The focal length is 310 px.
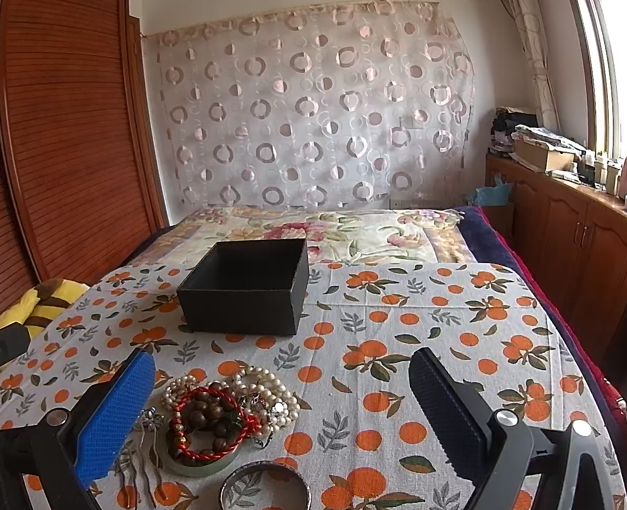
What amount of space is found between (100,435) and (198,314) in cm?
27.1

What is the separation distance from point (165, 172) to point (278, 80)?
114.0 centimetres

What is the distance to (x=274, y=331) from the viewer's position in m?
0.317

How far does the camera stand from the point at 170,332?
33.4cm

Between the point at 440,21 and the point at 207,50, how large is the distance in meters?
1.680

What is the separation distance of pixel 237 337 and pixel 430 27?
2.297m

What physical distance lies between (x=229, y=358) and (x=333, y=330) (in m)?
0.112

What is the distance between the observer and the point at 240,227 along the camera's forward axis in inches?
55.26

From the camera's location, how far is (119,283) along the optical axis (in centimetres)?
45.6

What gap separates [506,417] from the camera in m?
0.062

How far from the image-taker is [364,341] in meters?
0.305

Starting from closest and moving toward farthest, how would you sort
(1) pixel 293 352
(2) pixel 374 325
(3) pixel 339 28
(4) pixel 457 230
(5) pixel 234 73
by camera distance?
(1) pixel 293 352
(2) pixel 374 325
(4) pixel 457 230
(3) pixel 339 28
(5) pixel 234 73

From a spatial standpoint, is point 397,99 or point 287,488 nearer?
point 287,488

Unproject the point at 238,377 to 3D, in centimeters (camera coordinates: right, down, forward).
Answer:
(-6.7, 11.2, 26.2)

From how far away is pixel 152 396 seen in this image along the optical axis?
242 millimetres

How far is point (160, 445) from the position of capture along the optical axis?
0.192m

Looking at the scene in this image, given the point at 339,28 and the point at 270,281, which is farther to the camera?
the point at 339,28

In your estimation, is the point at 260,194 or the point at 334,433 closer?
the point at 334,433

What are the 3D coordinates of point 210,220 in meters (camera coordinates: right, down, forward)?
(-0.497, -0.171, 1.451)

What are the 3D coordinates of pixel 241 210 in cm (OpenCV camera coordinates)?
(-36.4, -22.8, 155.8)

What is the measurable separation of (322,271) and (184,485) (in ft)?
1.073

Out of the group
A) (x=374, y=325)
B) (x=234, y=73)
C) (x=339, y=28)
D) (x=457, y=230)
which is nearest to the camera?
(x=374, y=325)

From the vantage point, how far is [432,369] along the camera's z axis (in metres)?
0.089
